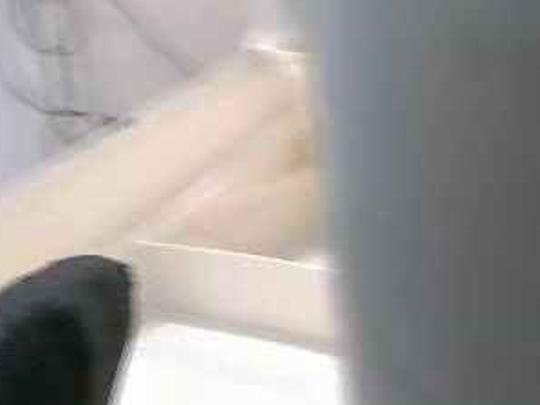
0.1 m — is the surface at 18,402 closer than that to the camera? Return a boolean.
True
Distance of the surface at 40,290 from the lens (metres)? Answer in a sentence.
Along the camera's viewing axis, the surface at 40,290 is 0.084 m out.
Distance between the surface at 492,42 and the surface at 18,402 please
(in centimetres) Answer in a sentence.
The real-world distance between the surface at 492,42 and the surface at 18,402 is approximately 6.2 cm.
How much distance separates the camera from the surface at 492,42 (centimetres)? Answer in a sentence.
From the viewpoint of this photo, the surface at 492,42 is 8.0 cm away.
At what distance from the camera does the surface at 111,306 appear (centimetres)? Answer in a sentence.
Measured from the camera, the surface at 111,306 is 9.1 cm away.
